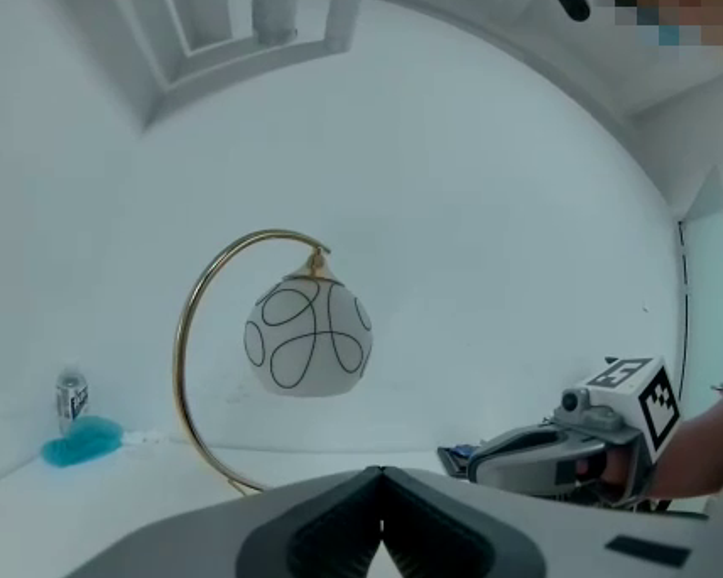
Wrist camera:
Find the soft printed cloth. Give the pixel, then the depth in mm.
No soft printed cloth in view, so I can't say.

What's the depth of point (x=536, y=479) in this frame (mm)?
Depth: 125 millimetres.

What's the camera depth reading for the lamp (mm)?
Approximately 206 millimetres.

